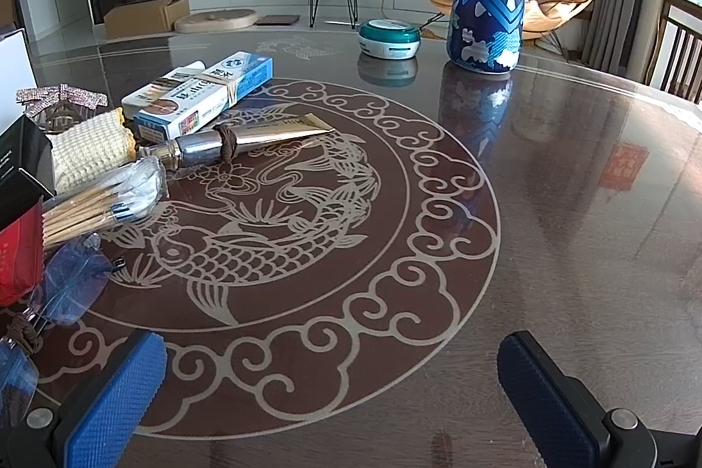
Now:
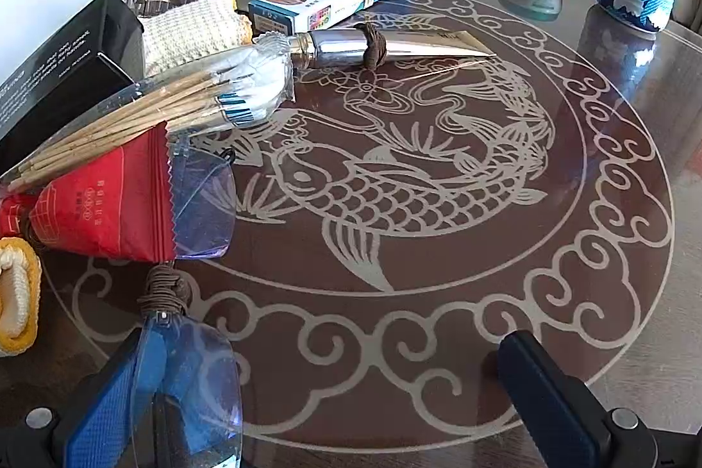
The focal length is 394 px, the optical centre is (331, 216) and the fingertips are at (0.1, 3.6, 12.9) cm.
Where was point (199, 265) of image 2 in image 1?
[104, 322]
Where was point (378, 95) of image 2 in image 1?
[232, 182]
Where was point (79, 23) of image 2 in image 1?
[3, 143]
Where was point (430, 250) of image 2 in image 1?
[266, 292]
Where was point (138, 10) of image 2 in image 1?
[48, 126]
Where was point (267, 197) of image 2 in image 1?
[148, 269]
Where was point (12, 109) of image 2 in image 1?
out of view
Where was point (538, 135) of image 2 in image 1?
[364, 191]
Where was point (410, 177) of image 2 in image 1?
[252, 242]
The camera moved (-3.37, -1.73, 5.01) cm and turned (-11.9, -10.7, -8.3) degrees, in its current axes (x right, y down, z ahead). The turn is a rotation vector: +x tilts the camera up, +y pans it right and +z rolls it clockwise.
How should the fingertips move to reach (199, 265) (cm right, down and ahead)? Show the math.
Match in image 1: (104, 322)
Lens distortion: too large to triangulate
Estimated depth ≈ 13.7 cm
Right of the camera ≈ -4.8 cm
Down from the camera ≈ 1.8 cm
Offset = (right, down, depth) - fingertips = (-4.8, 1.8, 13.7) - (0.1, 3.6, 12.9) = (-4.9, -1.8, 0.8) cm
Would closing now pinch that exact spot? maybe
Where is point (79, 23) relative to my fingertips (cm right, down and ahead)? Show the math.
Match in image 1: (3, 143)
Lens distortion: too large to triangulate
Estimated depth ≈ 14.5 cm
Right of the camera ≈ -12.3 cm
Down from the camera ≈ -9.4 cm
Offset = (right, down, depth) - fingertips = (-12.3, -9.4, 14.5) - (0.1, 3.6, 12.9) = (-12.4, -13.0, 1.6) cm
Would closing now pinch that exact spot? no
